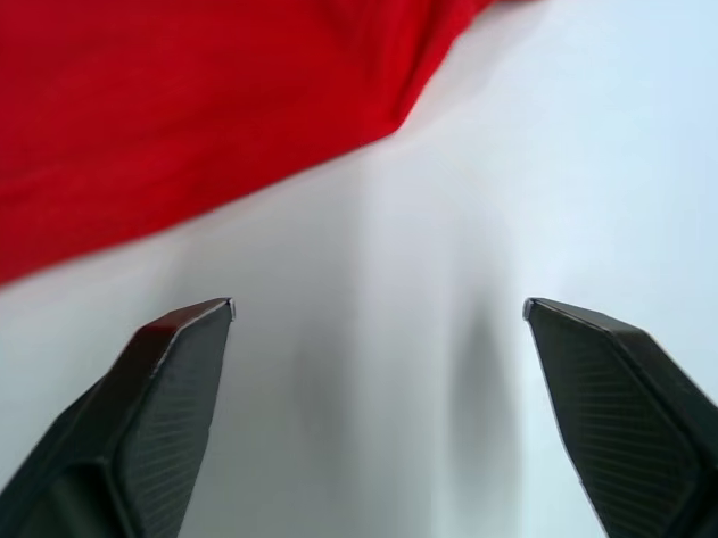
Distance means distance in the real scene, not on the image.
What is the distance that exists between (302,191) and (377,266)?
32 millimetres

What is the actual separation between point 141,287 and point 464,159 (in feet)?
0.33

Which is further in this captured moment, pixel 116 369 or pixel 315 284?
pixel 315 284

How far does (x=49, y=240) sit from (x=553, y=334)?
0.13 meters

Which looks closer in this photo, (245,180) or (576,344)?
(576,344)

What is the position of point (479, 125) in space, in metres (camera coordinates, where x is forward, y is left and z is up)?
(0.139, -0.038, 0.045)

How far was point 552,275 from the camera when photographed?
125 mm

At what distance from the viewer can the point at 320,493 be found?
106 millimetres

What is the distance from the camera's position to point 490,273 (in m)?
0.13

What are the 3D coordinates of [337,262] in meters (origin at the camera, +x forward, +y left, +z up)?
(0.126, 0.006, 0.002)

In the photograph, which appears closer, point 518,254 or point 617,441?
point 617,441

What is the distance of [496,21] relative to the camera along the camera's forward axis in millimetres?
148

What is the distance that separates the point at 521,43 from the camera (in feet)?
0.48

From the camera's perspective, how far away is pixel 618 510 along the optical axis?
69 millimetres

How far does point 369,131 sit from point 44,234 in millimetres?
98

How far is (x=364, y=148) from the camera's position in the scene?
13.7cm

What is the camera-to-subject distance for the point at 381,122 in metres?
0.14

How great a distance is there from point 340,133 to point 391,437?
88mm

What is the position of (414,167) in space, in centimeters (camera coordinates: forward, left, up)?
(13.6, -1.7, 3.1)

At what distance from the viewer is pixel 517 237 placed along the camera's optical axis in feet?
0.42
